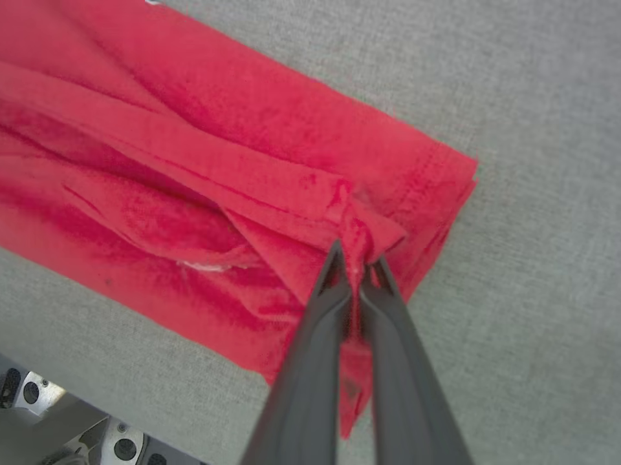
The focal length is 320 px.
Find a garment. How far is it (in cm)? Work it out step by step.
Pixel: (154, 162)
Edge pixels: (104, 295), (233, 40)
Size in the image = sqrt((233 - 104)^2 + (295 - 40)^2) = 286 px
Actual size ≈ 12.2 cm
Distance from the camera = focal length * actual size / size in the image = 320 * 12.2 / 286 = 13.7 cm
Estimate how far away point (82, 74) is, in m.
0.132
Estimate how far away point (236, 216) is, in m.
0.124
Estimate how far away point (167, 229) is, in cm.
12.7
